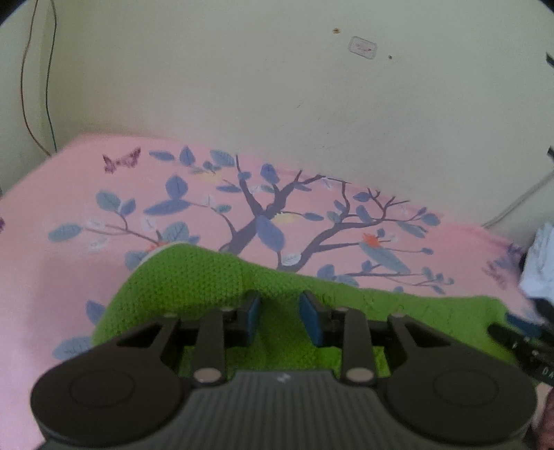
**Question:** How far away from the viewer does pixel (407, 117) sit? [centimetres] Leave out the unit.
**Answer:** 30

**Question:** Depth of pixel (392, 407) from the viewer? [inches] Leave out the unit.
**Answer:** 2

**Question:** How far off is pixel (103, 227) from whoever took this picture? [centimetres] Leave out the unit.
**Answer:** 20

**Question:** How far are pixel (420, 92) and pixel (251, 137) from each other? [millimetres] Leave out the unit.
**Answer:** 250

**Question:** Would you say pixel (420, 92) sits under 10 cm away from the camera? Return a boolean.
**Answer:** false

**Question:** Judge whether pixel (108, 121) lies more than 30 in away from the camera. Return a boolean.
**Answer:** false

